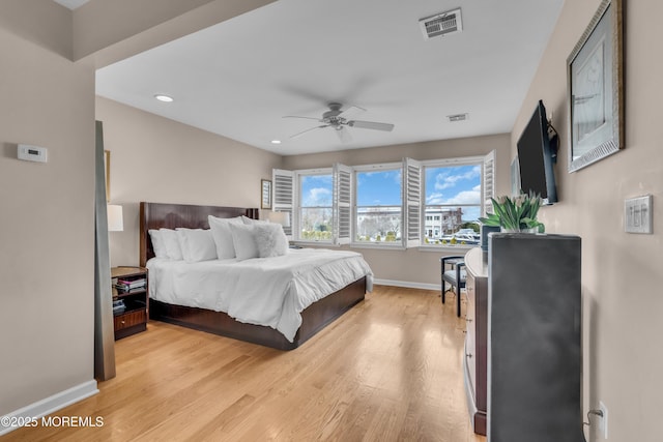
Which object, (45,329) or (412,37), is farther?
(412,37)

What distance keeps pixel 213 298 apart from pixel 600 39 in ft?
11.0

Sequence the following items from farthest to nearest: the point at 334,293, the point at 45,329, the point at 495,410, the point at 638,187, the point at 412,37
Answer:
the point at 334,293 > the point at 412,37 > the point at 45,329 > the point at 495,410 > the point at 638,187

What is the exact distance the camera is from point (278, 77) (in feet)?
9.70

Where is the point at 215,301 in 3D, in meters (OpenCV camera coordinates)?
(-1.16, 0.81, 3.12)

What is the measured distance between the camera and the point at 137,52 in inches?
81.9

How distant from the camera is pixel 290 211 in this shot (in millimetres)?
6488

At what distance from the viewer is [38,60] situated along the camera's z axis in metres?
1.92

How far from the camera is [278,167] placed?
6.40m

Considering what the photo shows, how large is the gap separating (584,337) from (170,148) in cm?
463

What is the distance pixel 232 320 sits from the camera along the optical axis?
3111 mm

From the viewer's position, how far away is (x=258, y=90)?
3.27m

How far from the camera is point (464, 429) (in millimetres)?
1804

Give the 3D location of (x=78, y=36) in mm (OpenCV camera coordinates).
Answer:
(-1684, -1226, 2072)

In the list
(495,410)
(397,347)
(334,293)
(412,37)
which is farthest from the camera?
(334,293)

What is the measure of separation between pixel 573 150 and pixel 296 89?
2468mm

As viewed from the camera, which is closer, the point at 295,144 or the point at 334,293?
the point at 334,293

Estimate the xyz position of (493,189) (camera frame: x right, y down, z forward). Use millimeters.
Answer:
(2357, -452, 4531)

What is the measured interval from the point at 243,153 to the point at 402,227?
121 inches

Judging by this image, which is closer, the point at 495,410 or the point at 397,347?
the point at 495,410

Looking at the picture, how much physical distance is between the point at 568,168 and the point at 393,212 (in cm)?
401

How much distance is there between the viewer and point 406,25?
7.11 feet

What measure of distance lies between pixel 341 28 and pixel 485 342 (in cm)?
226
